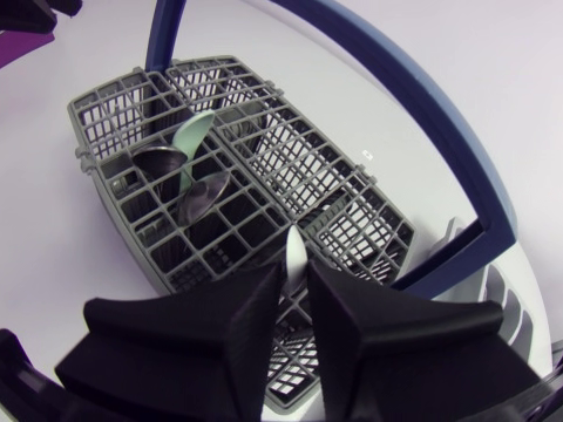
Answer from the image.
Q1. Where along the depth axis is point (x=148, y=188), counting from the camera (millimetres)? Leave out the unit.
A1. 112

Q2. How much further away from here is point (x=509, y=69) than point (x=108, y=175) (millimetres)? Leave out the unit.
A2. 232

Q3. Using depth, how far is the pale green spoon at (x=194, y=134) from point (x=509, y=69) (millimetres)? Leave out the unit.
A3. 617

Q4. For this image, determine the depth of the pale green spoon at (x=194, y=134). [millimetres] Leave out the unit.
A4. 131

